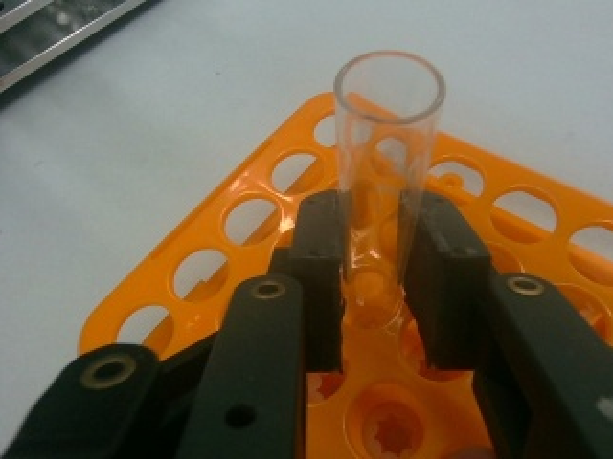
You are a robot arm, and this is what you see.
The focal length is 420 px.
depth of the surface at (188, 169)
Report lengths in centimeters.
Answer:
Maybe 21.9 cm.
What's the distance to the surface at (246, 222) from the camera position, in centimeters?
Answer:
19.3 cm or so.
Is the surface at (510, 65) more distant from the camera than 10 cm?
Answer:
yes
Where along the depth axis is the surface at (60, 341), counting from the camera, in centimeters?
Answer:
The depth is 18.2 cm.
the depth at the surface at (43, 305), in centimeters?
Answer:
19.3 cm.
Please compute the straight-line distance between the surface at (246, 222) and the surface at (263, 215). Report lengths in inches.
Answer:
They're about 0.3 in apart.
